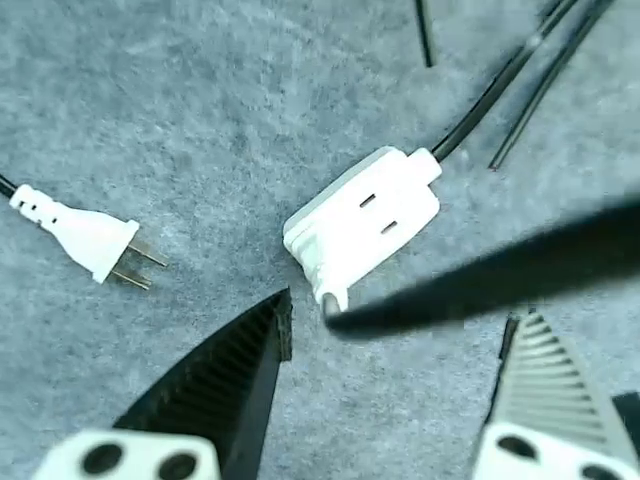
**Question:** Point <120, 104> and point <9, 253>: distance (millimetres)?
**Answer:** Estimated: 72 mm.

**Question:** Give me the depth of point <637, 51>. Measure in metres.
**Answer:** About 0.154 m.

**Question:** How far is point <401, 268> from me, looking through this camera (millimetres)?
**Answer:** Maybe 182 mm.

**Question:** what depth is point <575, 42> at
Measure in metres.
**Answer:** Its depth is about 0.149 m.

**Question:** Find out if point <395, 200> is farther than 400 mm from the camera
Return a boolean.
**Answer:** false

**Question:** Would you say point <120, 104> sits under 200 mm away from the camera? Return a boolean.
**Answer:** true

